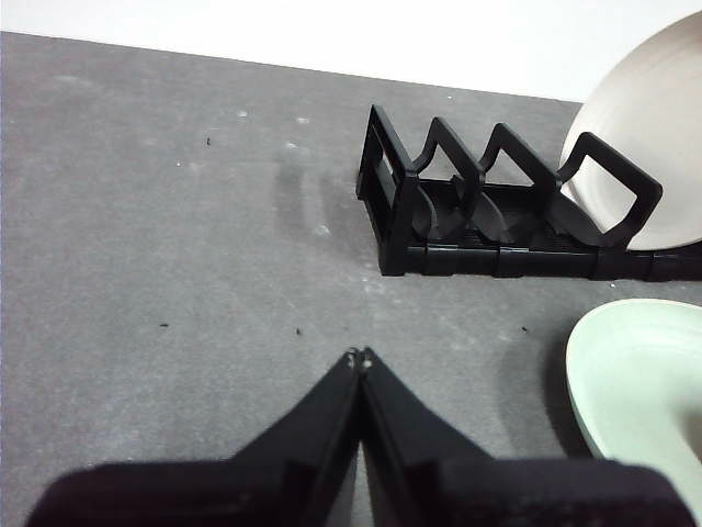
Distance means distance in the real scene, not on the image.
The estimated distance from point (218, 323) to point (204, 434) is 3 inches.
Between point (454, 293) and point (4, 417), the distance is 10 inches.
The distance from the camera to point (204, 434) is 9 inches.
The actual distance between point (227, 221) and point (103, 503) is close to 13 inches.
